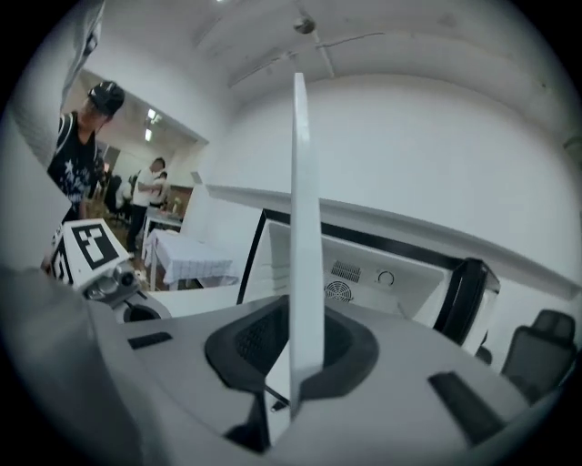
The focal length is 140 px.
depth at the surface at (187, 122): 163cm.
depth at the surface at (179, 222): 245cm.
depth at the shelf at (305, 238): 8cm.
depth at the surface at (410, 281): 27cm.
